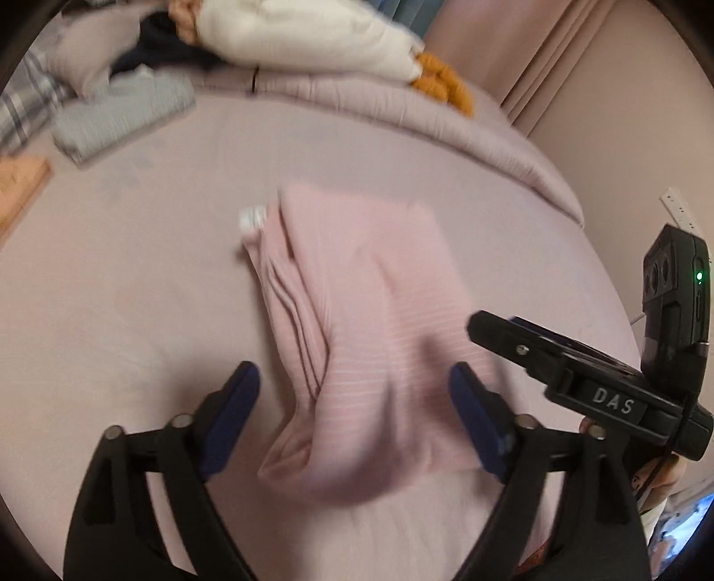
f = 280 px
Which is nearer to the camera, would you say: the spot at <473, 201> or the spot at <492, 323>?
The spot at <492, 323>
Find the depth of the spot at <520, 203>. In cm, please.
48.7 cm
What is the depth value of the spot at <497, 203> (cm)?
43.0 cm
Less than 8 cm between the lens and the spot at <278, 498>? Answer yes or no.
No
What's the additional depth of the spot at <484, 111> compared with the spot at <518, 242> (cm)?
33.9 cm
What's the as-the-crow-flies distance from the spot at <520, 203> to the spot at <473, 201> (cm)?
19.4 cm
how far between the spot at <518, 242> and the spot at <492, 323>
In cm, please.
31.3 cm
